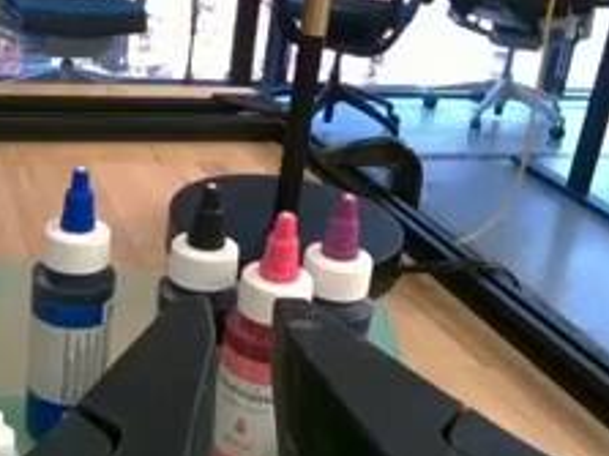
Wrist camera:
Order the spot at (x=187, y=241) and the spot at (x=25, y=146) by distance to the camera: which is closest? Reply in plain English.
Answer:
Of the two, the spot at (x=187, y=241) and the spot at (x=25, y=146), the one nearest the camera is the spot at (x=187, y=241).
Let me know the depth of the spot at (x=64, y=154). Give it in centimetres. Reply in plain English.
Answer:
The camera is separated from the spot at (x=64, y=154) by 70.5 centimetres.
the spot at (x=479, y=206) or the spot at (x=121, y=94) nearer to camera
Reply in plain English.
Answer:
Between the spot at (x=479, y=206) and the spot at (x=121, y=94), the lens is nearest to the spot at (x=121, y=94).
How far from the camera would you say the spot at (x=484, y=219) is? Give it in centimetres. Reply in plain English.
Answer:
The distance between the camera and the spot at (x=484, y=219) comes out to 300.3 centimetres.
Is the spot at (x=591, y=206) less than 670 centimetres out from the lens? (Y/N)
Answer:
Y
Give me the direct distance from the spot at (x=25, y=146) to the spot at (x=479, y=206). Give it in centimetres. Reply in plain English.
Answer:
As the crow flies, the spot at (x=25, y=146) to the spot at (x=479, y=206) is 255.2 centimetres.
